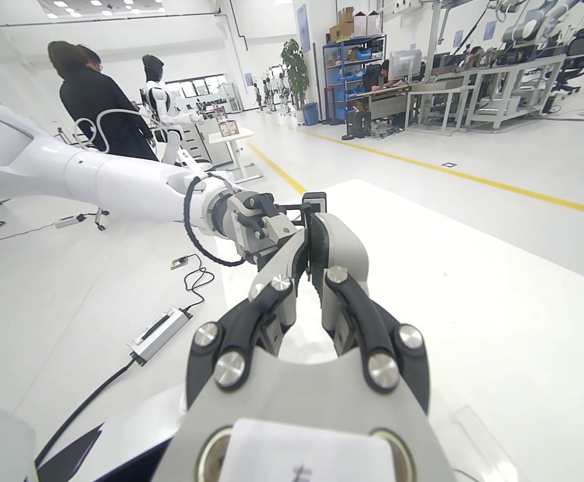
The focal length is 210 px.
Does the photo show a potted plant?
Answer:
yes
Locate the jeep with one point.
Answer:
jeep not found
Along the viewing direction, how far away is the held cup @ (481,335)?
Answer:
no held cup in this image
